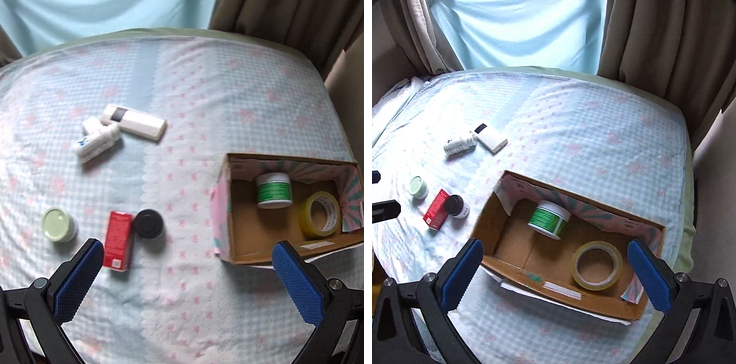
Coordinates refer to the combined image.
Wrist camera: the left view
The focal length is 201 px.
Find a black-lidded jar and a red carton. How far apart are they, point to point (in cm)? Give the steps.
Black-lidded jar: pixel (149, 223), depth ~ 34.4 cm
Red carton: pixel (118, 241), depth ~ 33.4 cm
Offset across the image ~ 6.5 cm
Depth offset = 34.4 - 33.4 = 1.0 cm
Distance = sqrt(offset across the image**2 + depth offset**2) = sqrt(6.5**2 + 1.0**2) = 6.6 cm
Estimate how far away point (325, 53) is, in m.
0.560
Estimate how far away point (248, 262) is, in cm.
27.2
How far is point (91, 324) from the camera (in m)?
0.302
